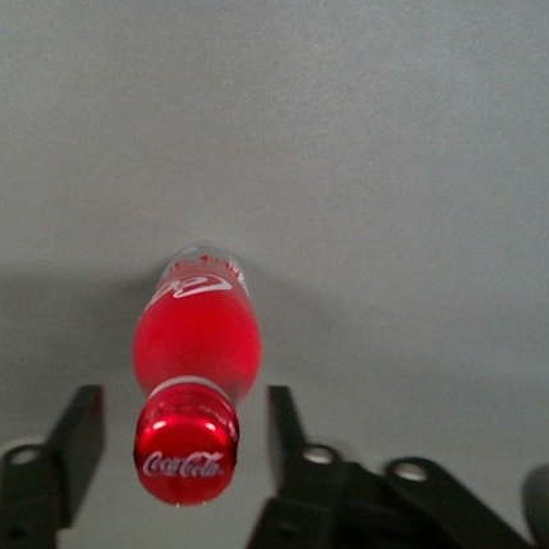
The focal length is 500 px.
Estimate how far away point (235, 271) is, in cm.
27.3
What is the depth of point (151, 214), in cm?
29.8
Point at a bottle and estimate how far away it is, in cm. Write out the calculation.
Location: (196, 348)
Edges: (136, 375), (255, 375)
Size in pixels = 255 - 136 = 119 px
True size ≈ 4.1 cm
Distance from the camera = focal length × true size / size in pixels = 500 × 4.1 / 119 = 17.2 cm
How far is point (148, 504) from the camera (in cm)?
32.3
